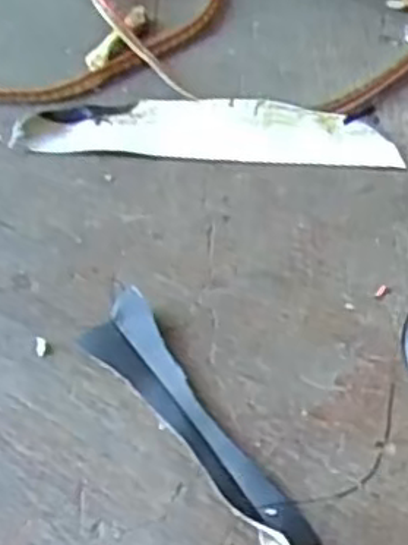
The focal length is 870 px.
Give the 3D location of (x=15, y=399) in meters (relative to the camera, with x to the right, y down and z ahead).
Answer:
(-0.097, 0.066, 0.462)

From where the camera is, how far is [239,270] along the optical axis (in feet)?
1.614

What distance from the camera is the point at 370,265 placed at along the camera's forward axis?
1.587 ft

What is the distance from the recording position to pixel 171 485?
1.403ft

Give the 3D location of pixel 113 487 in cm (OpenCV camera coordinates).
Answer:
(-4.5, 10.6, 43.1)

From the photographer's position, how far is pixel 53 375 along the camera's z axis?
1.533ft

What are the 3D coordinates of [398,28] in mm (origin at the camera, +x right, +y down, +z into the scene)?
(127, -157, 575)

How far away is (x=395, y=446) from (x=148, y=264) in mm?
171

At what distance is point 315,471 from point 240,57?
0.893ft

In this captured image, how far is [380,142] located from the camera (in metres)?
0.532

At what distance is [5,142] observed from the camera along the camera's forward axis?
55.2cm

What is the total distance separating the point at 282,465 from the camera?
16.93 inches

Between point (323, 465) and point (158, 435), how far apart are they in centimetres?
8.5

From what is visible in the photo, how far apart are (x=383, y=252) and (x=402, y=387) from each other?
83mm

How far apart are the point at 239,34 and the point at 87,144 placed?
12.5 cm

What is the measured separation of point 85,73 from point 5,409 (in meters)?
0.220

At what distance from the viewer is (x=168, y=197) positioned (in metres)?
0.520

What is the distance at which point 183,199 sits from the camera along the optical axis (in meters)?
0.518
